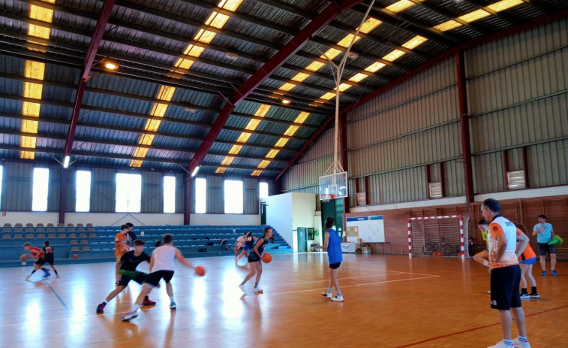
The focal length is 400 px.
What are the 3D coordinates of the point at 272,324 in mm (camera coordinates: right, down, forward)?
(-200, 2665, 7074)

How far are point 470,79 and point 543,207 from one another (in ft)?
29.4

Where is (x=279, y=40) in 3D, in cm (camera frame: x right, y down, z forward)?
(-26, -779, 2338)

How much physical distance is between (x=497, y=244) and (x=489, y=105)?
72.1ft

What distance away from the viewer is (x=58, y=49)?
72.1 ft

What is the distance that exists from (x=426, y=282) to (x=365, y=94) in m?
21.9

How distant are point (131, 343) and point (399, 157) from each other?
86.0 ft

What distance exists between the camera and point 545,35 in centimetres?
2166

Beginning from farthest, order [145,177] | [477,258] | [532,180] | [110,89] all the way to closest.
[145,177], [110,89], [532,180], [477,258]

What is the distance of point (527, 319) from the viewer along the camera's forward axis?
7004mm

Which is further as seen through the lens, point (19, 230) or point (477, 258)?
point (19, 230)

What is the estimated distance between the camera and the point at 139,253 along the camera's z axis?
852cm

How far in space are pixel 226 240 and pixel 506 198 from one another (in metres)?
21.2

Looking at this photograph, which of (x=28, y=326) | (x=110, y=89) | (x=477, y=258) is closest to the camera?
(x=477, y=258)

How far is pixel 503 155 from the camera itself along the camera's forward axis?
76.3 ft

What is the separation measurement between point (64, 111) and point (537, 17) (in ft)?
96.6

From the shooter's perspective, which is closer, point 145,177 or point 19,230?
point 19,230

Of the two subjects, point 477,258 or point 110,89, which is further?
point 110,89

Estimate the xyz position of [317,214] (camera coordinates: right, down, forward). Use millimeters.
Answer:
(3128, 3839, 37750)

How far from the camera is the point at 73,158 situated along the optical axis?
3155 centimetres

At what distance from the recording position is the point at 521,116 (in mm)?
22688

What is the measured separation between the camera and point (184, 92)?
92.2ft

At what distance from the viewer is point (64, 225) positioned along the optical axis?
3045 centimetres
